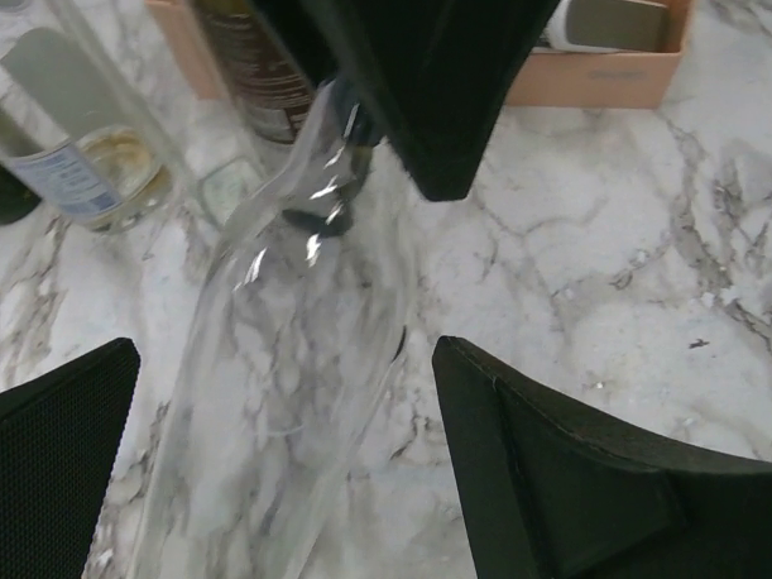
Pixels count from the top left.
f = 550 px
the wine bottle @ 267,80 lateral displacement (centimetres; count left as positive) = +1.1
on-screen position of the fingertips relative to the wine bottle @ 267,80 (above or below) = below
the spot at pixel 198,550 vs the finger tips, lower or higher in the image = lower
